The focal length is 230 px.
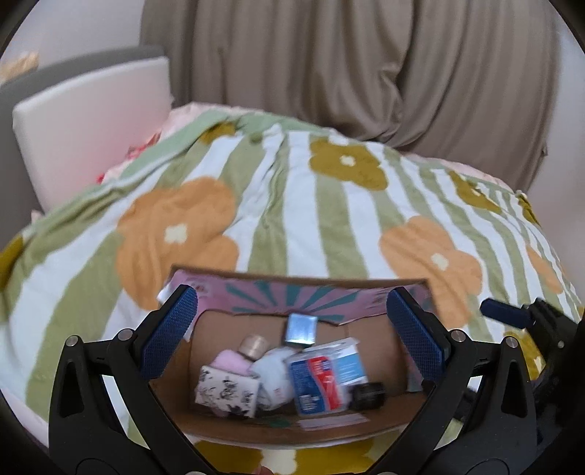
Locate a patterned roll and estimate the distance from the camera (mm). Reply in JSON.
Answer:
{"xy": [227, 391], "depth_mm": 171}

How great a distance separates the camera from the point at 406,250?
1.366 ft

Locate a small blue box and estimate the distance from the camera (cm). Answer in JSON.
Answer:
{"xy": [301, 329], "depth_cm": 25.2}

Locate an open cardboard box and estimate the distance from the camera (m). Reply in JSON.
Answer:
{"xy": [377, 351], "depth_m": 0.264}

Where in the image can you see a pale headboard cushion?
(91, 121)

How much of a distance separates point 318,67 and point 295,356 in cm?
89.1

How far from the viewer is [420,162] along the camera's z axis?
81.1 cm

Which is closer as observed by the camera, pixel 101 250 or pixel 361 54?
pixel 101 250

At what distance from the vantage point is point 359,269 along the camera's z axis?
1.232 ft

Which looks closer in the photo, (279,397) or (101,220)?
(279,397)

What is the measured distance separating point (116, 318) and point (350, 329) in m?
0.320

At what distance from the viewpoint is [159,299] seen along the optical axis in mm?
190

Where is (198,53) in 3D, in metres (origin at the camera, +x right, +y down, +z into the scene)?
(-0.410, -0.741, 0.713)

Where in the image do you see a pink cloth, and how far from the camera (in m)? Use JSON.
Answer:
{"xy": [230, 362], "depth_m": 0.212}

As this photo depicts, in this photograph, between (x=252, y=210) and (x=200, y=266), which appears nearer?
(x=200, y=266)

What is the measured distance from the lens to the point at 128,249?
0.275 metres

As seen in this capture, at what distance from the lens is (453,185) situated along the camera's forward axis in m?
0.689

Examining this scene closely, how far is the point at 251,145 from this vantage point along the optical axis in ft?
1.779

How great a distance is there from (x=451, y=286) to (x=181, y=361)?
1.546ft

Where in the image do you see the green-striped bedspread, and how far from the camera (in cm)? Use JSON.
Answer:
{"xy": [329, 205], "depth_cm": 48.3}

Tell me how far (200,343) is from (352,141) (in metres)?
0.769

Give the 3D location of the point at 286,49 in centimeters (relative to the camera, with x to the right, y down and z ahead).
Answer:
(-2.5, -67.8, 68.9)

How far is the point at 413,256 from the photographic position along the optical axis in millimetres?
405
